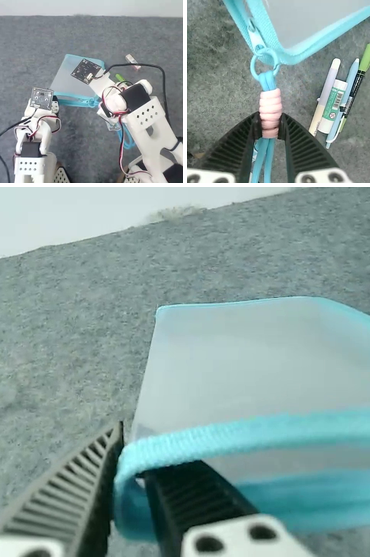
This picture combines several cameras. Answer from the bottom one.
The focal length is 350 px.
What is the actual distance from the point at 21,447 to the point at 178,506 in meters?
0.200

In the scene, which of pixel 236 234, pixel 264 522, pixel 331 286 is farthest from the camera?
pixel 236 234

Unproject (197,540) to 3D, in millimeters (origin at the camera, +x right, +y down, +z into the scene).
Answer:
(3, 36, 74)

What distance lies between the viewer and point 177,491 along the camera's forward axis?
0.307 feet

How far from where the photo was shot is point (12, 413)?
10.66 inches

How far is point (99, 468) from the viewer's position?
0.099 meters

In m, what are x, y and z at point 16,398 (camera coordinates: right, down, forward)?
(-0.141, 0.022, 0.281)

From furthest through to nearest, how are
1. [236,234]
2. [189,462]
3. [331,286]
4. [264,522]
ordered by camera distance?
[236,234]
[331,286]
[189,462]
[264,522]

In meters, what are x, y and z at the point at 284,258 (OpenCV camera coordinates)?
(0.101, -0.116, 0.364)

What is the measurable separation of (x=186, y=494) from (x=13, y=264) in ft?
1.420

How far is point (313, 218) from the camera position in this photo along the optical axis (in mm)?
403

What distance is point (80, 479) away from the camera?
0.308 feet

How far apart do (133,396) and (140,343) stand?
0.194ft

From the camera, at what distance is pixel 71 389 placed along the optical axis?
28.1 centimetres

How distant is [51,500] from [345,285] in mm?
315

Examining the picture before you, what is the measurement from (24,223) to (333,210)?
366 mm

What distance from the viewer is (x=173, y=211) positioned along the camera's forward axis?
44.6 centimetres

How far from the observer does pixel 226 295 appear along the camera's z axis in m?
0.336

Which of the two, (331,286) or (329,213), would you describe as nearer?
(331,286)

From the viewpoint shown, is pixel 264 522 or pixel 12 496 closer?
pixel 264 522

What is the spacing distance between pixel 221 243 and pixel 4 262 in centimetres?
27.4

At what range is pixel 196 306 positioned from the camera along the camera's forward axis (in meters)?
0.304
